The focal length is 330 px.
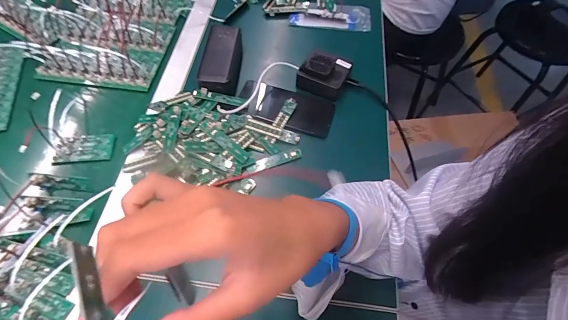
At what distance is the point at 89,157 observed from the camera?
47.0 cm

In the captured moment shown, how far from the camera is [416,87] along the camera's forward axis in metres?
1.438

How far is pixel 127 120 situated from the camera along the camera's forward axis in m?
0.501

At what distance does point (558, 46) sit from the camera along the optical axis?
0.972m

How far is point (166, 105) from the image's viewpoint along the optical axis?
486mm

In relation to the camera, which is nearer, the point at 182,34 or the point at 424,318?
the point at 424,318

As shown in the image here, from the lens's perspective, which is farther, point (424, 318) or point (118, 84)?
point (118, 84)

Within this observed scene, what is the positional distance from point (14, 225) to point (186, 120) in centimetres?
25.0

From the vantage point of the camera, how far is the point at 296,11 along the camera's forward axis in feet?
2.061

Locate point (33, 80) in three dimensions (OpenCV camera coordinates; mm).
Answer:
(-409, -130, 531)

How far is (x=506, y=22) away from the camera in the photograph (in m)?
1.178

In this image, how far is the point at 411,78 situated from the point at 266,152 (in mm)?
1151

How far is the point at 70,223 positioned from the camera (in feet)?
1.363

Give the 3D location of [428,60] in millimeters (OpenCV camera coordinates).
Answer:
(453, -313, 1022)

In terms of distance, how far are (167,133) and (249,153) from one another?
11.9 cm

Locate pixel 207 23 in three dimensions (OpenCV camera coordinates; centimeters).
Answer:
(-14.5, -25.9, 61.7)

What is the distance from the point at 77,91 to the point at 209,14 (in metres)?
0.272

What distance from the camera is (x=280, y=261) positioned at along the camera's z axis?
174 mm

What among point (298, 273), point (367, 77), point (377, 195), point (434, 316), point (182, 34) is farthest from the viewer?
point (367, 77)

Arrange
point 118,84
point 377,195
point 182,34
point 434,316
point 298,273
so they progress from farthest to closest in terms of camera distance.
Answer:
1. point 182,34
2. point 118,84
3. point 434,316
4. point 377,195
5. point 298,273

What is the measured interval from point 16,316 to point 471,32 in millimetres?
1411

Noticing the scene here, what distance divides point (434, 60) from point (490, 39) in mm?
408

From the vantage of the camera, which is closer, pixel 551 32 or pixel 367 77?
pixel 367 77
